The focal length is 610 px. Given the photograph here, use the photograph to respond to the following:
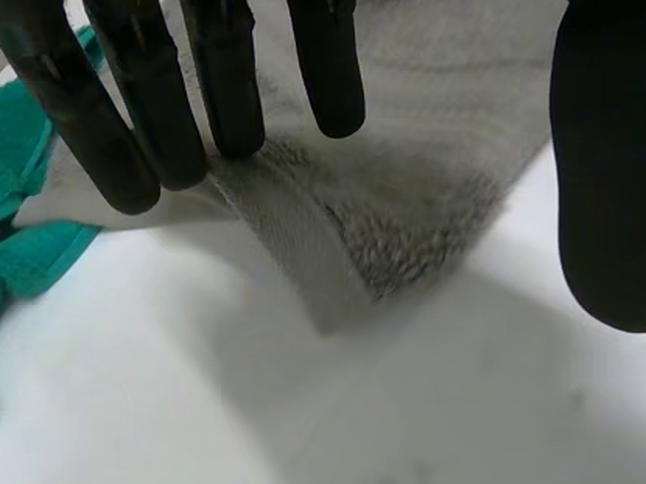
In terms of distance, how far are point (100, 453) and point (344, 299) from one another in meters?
0.11

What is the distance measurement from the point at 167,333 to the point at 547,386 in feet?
0.47

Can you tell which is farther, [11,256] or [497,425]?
[11,256]

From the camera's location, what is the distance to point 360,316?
21.2 centimetres

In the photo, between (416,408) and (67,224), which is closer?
(416,408)

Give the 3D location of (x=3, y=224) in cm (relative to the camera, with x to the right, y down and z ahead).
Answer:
(-15.6, -0.8, 29.9)

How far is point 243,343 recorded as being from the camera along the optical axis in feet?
0.74

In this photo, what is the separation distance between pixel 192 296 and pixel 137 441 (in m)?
0.06

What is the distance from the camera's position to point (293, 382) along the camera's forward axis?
8.30 inches

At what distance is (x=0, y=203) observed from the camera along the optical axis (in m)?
0.30

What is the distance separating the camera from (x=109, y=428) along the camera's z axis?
22.5 centimetres

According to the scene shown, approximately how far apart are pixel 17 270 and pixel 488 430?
0.693 ft

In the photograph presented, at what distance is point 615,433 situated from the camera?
6.54 inches

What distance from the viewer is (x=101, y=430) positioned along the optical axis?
226mm

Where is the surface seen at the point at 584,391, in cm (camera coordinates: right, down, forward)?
(7.6, 4.4, 17.5)

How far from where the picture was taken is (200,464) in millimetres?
205

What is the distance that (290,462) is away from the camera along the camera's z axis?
195 millimetres

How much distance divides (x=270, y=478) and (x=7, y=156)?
0.28 meters

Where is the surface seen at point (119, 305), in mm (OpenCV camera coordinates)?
(-86, 27, 257)

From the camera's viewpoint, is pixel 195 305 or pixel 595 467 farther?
pixel 195 305

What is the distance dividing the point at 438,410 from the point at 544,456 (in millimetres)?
34
